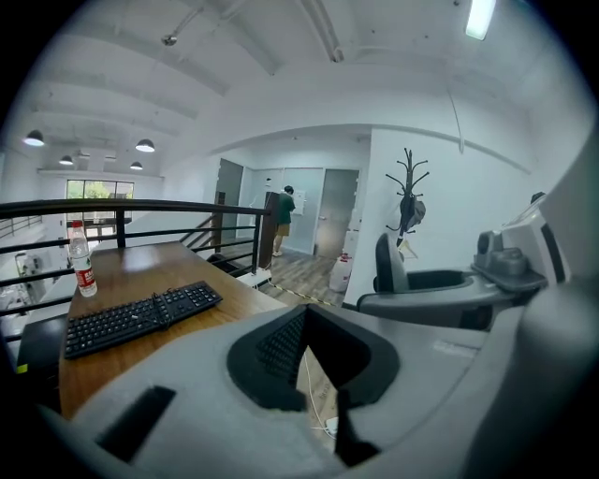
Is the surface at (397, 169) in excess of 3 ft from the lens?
Yes.

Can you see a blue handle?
No.

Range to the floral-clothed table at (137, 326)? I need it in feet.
Not in view.

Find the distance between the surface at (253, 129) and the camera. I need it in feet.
6.2

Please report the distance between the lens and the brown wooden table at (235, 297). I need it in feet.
1.3

